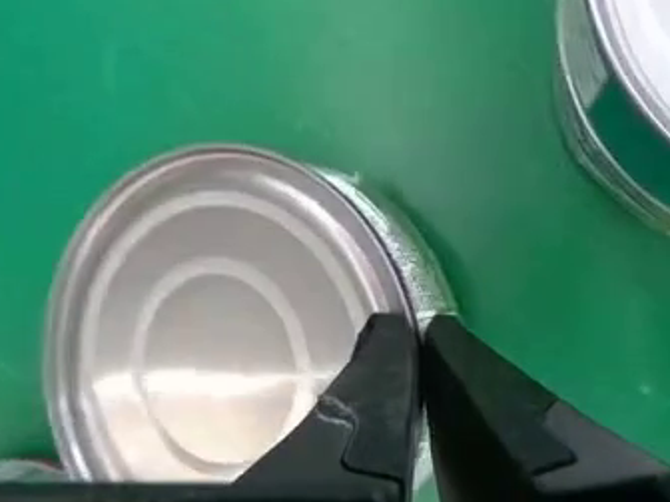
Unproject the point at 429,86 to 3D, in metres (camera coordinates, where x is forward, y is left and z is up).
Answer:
(0.155, -0.023, 0.040)

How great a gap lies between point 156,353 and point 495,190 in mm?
83

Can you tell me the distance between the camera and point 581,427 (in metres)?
0.068

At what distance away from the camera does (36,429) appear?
182 millimetres

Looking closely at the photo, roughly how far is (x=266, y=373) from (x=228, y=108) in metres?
0.074

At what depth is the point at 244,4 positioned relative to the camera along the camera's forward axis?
6.59 inches

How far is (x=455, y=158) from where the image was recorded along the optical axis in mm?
153

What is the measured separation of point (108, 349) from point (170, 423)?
0.020 m

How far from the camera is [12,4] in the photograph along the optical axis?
0.186 meters

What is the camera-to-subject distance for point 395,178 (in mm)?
157

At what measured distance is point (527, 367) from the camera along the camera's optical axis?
0.486 feet

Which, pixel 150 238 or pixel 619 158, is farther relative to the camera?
pixel 150 238

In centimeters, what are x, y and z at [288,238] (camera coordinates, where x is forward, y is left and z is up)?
(12.2, 0.9, 0.2)

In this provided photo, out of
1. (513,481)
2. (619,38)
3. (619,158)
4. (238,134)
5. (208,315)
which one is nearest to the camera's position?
(513,481)

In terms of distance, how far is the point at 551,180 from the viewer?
147mm

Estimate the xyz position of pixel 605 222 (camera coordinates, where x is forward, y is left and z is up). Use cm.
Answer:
(14.3, -6.1, 0.7)

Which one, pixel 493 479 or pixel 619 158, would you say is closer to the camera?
pixel 493 479

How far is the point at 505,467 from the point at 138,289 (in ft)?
0.299

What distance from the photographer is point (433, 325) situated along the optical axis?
9.9cm

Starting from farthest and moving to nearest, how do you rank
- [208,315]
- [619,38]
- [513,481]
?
[208,315], [619,38], [513,481]

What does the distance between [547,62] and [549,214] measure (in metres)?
0.035

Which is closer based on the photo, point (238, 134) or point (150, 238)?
point (150, 238)
